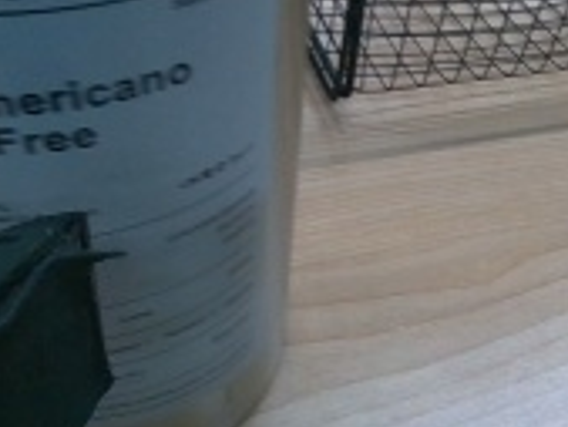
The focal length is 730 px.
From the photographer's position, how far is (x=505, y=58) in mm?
304

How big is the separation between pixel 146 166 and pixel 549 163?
19.6 cm

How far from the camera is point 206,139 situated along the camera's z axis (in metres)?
0.111

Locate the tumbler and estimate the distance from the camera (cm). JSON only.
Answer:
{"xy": [42, 109], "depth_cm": 9.6}

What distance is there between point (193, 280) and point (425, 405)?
9.4cm

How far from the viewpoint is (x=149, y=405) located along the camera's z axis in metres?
0.155

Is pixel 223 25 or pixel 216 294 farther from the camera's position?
pixel 216 294

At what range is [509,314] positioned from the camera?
0.716ft

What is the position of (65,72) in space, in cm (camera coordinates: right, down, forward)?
(-2.6, -1.7, 9.3)

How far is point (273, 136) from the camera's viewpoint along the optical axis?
126 mm

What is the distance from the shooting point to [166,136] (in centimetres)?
10.6

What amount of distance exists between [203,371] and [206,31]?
0.082 metres

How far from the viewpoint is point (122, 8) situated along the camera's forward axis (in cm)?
8.9

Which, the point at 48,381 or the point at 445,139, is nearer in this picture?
the point at 48,381

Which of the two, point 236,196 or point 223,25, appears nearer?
point 223,25

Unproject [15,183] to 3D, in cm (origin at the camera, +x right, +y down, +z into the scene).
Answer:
(-3.6, -0.4, 10.4)

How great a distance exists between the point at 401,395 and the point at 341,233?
60 mm

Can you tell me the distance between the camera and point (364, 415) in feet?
0.639
